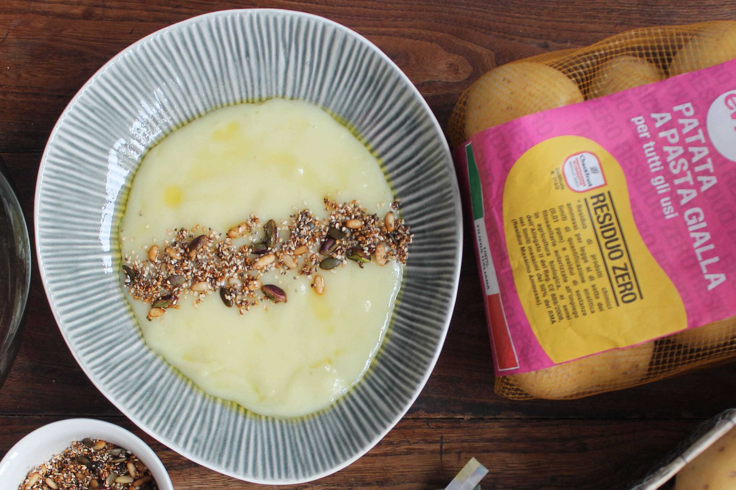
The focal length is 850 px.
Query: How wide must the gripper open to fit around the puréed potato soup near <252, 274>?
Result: 14.4 cm
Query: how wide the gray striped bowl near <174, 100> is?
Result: 21.2 cm
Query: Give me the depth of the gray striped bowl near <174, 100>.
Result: 42.9 cm
